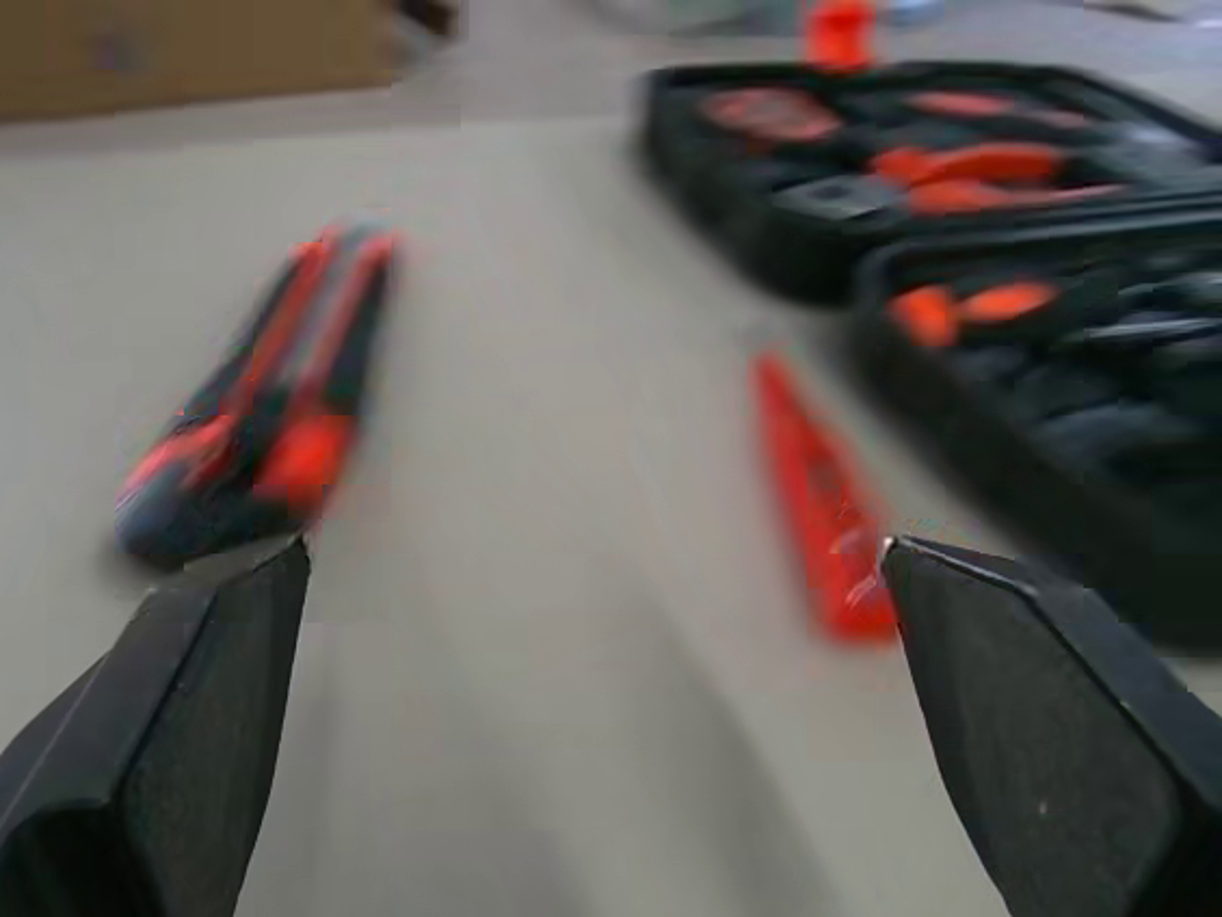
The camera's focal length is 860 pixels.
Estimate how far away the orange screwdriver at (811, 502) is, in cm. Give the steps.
Real span ≈ 1.7 cm
Edges: (780, 513), (858, 488)
Span in pixels = sqrt((858 - 780)^2 + (513 - 488)^2) = 82 px
Depth = focal length * real span / span in pixels = 860 * 1.7 / 82 = 17.8 cm
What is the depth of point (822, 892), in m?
0.124
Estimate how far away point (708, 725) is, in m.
0.145
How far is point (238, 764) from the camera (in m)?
0.078
